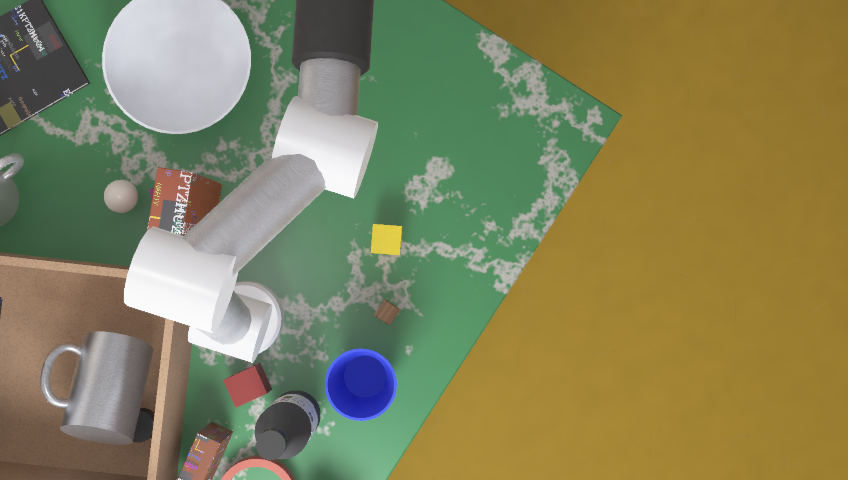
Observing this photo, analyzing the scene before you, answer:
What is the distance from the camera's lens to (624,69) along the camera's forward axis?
2.027 metres

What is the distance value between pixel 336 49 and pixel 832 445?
141.9 centimetres

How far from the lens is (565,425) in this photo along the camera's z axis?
2.014 metres

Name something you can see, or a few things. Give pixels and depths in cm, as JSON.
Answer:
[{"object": "ball", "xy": [120, 196], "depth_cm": 135.7}]

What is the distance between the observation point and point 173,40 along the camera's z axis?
1396 mm

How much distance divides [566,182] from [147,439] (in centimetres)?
59.0

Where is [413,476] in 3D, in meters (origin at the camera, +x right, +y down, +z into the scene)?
(-0.018, 0.415, 2.012)

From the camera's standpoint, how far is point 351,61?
0.967m

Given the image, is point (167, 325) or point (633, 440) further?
point (633, 440)

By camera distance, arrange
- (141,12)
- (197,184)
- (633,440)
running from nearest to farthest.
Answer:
(197,184), (141,12), (633,440)

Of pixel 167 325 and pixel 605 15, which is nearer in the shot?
pixel 167 325

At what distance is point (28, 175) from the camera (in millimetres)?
1397

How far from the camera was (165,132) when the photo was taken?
1.351m

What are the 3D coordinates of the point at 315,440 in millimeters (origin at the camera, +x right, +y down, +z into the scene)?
(-132, 243, 1391)

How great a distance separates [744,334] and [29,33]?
1.285m

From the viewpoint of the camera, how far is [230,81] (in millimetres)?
1385

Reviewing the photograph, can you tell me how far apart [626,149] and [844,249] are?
422 mm

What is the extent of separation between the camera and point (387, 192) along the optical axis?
54.99 inches
